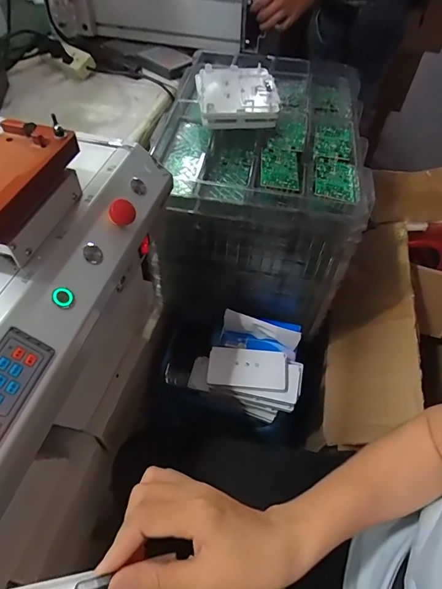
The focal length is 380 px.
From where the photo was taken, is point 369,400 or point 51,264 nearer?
point 51,264

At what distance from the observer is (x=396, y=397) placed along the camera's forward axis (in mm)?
745

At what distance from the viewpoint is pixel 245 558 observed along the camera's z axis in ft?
0.874

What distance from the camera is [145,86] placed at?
0.843 metres

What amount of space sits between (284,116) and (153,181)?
31.9 cm

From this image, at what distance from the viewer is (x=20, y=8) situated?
119.6cm

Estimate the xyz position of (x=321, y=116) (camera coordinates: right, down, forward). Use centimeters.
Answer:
(19.5, -34.5, 73.6)

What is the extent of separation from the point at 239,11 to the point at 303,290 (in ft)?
2.025

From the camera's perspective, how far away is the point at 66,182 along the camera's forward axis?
0.404 metres

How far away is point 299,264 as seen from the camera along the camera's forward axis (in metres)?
0.675

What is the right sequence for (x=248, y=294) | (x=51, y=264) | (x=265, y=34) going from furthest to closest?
(x=265, y=34) > (x=248, y=294) > (x=51, y=264)

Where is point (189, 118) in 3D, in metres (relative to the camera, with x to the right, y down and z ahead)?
(-0.060, -0.337, 0.725)

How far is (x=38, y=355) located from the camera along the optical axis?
1.083 ft

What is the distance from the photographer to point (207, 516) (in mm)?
265

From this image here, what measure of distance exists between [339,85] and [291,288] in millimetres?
449

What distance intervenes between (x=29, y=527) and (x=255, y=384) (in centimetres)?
44.3

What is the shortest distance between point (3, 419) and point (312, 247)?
49.9 cm

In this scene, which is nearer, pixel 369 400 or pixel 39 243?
pixel 39 243

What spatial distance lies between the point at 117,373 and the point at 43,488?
0.793ft

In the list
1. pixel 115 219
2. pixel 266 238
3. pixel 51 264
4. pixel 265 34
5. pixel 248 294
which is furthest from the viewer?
pixel 265 34

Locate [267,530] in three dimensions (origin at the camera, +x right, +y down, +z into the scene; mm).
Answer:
(35, 177, 285)

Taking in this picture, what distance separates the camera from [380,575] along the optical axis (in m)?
0.392
